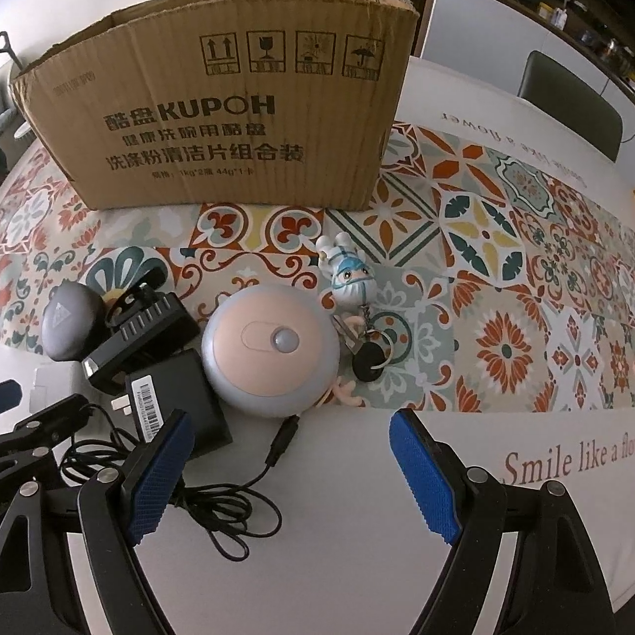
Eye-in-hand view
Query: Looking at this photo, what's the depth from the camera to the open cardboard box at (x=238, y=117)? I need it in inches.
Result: 5.1in or so.
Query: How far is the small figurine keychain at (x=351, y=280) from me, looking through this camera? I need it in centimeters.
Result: About 16.0cm.
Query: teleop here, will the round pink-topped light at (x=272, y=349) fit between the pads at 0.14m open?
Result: yes
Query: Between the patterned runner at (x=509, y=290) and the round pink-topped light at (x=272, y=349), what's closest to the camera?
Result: The round pink-topped light sits closer.
